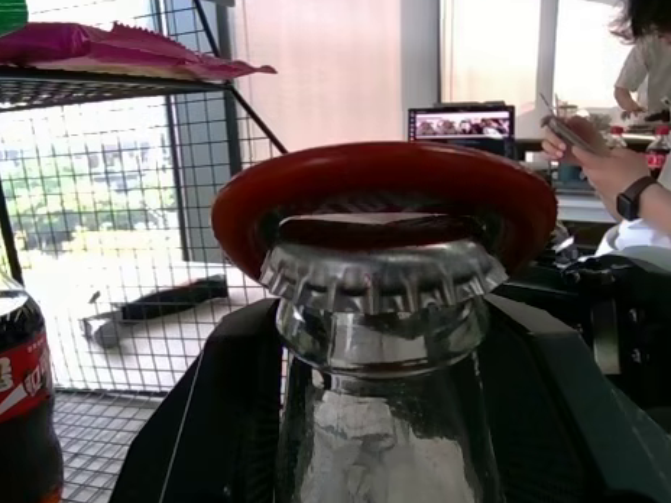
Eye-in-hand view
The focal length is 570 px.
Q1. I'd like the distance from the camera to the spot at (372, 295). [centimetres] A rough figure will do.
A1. approx. 7 centimetres

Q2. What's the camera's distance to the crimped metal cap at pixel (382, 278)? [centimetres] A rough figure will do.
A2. approx. 7 centimetres

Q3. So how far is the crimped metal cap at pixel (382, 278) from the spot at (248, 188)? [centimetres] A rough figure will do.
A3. approx. 2 centimetres

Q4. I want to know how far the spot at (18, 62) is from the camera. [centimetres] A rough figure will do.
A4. approx. 18 centimetres

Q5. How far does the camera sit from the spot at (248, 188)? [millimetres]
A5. approx. 74 millimetres

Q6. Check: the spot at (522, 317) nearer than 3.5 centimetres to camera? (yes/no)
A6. no

